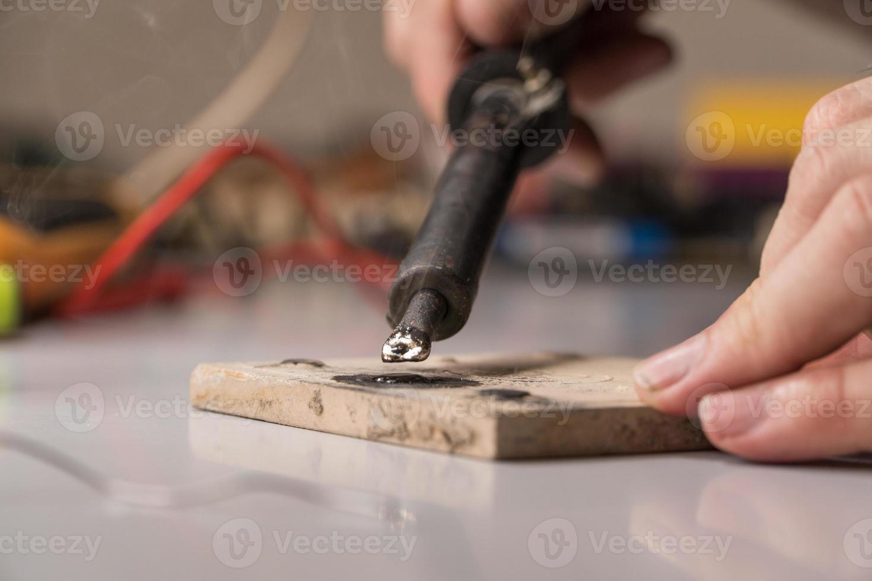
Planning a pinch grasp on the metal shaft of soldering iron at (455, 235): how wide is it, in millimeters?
About 16mm across.
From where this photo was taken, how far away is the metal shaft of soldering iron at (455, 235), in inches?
About 12.5in from the camera.
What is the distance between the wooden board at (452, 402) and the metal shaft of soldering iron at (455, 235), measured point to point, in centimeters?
The distance is about 5.3cm.
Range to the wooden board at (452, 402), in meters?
The camera is 0.276m from the wooden board at (452, 402).
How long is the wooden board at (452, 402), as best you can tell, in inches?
close to 4.2in
